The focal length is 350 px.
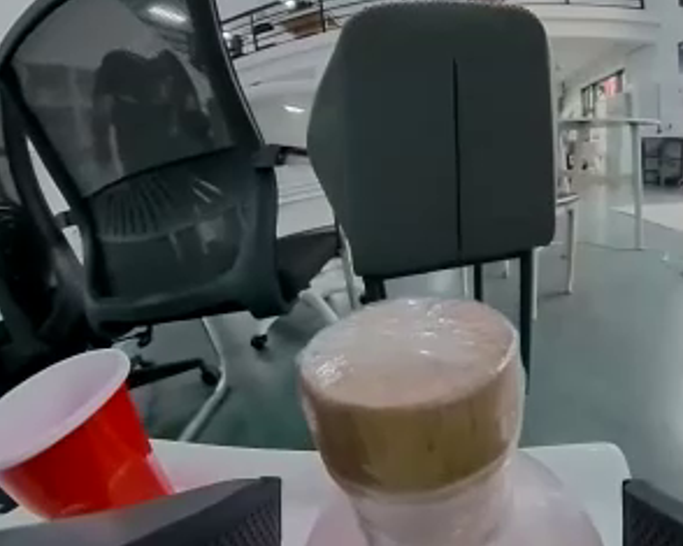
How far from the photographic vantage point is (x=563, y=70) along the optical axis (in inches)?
176.86

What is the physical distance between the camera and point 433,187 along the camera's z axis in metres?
0.539

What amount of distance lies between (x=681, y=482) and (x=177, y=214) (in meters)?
1.072

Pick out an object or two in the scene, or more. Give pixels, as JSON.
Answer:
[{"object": "bottle", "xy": [454, 414]}]

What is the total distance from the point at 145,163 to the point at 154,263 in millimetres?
176

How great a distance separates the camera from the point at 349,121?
1.651ft

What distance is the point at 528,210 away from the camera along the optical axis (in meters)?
0.547

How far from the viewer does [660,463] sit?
43.9 centimetres

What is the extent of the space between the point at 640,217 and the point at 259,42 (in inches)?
217.56

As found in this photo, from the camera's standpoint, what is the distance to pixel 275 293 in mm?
619

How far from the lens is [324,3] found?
15.090 feet

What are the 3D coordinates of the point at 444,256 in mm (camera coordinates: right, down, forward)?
(180, -31, 602)

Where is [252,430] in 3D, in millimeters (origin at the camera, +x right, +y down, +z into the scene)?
(-263, 425, 941)

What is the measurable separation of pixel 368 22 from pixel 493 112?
0.221 m

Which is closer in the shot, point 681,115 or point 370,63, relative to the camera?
point 370,63

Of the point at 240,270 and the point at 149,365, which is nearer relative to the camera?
the point at 240,270

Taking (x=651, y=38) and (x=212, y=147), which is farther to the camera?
(x=651, y=38)

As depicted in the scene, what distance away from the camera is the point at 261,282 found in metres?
0.607
